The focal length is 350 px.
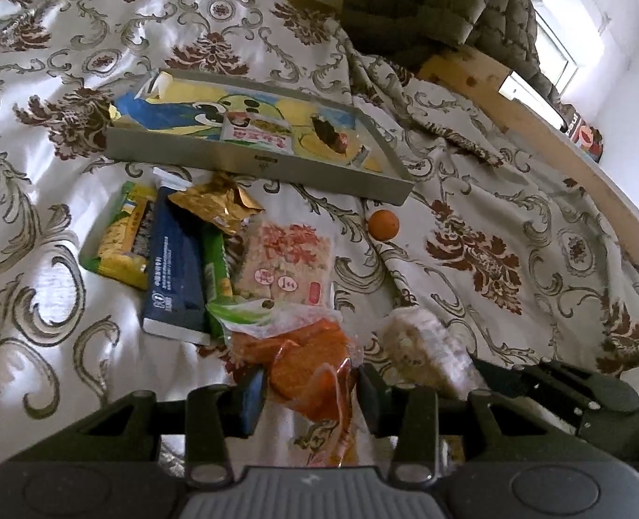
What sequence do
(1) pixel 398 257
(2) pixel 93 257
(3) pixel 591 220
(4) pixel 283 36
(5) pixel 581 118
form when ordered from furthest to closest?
(5) pixel 581 118, (4) pixel 283 36, (3) pixel 591 220, (1) pixel 398 257, (2) pixel 93 257

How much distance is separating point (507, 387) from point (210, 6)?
78.6 cm

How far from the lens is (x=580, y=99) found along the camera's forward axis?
181.1cm

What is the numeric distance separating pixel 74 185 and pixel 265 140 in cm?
23.4

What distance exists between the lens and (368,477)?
5.4 cm

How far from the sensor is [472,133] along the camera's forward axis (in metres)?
0.590

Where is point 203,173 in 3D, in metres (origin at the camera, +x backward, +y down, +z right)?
(-0.329, -0.087, -0.116)

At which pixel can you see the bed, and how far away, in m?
(26, 253), 0.175 m

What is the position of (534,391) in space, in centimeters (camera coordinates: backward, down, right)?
(-18.0, 8.1, 13.8)

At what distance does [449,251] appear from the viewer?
410 millimetres

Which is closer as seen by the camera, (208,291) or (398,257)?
(208,291)

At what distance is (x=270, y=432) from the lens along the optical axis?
6.95 inches

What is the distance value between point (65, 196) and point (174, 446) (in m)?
0.199

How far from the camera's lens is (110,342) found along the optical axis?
15.3 cm

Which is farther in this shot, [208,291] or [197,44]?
[197,44]

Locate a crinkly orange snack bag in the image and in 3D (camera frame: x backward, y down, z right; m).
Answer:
[308,366], at (-0.138, 0.044, -0.005)

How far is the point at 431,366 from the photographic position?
0.205 metres

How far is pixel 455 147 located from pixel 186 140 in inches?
18.07

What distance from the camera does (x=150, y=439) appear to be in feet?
0.216
